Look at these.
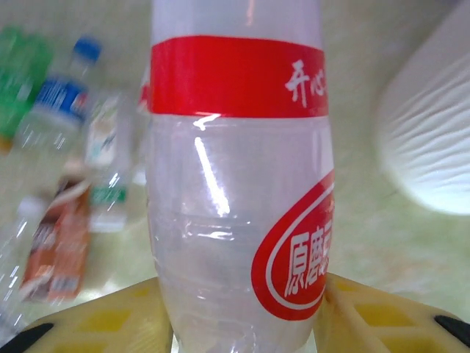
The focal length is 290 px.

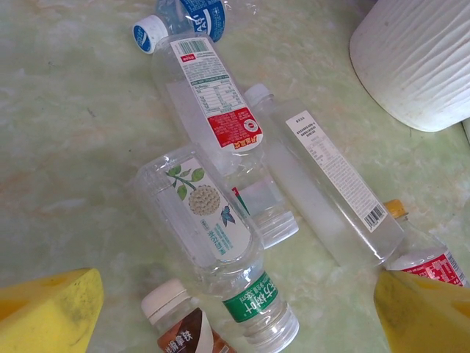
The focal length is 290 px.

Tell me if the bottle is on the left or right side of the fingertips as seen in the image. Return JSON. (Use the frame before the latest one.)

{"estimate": "left"}

